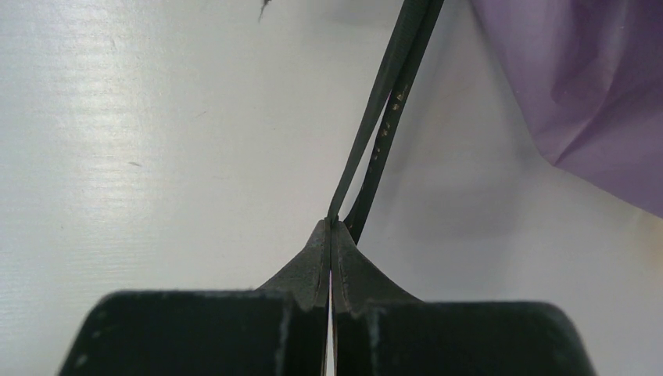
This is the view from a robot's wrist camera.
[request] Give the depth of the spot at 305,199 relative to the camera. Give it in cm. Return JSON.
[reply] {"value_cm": 17.7}
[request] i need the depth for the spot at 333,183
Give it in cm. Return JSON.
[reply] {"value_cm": 17.7}
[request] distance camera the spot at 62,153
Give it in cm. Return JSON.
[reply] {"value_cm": 15.0}
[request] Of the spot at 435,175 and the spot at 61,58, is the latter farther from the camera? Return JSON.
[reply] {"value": false}
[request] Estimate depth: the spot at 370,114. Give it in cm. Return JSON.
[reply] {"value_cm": 16.7}
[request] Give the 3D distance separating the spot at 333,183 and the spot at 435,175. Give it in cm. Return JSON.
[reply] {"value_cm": 5.8}
